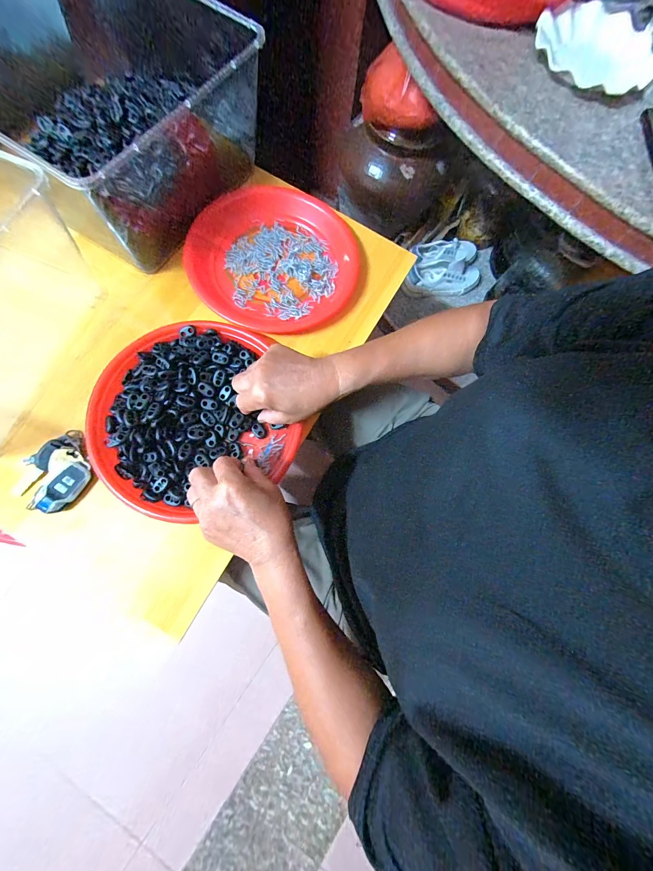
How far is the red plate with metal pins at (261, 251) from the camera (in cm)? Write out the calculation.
Opposite edges: (182, 259), (361, 259)
Physical size ≈ 24.9 cm
Size in pixels = 361 - 182 = 179 px
Focal length ≈ 310 px
Depth = focal length * physical size / size in pixels = 310 * 24.9 / 179 = 43.1 cm
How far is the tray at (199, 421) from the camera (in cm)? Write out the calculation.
Opposite edges: (84, 436), (271, 343)
Physical size ≈ 24.9 cm
Size in pixels = sqrt((271 - 84)^2 + (436 - 343)^2) = 209 px
Depth = focal length * physical size / size in pixels = 310 * 24.9 / 209 = 36.9 cm
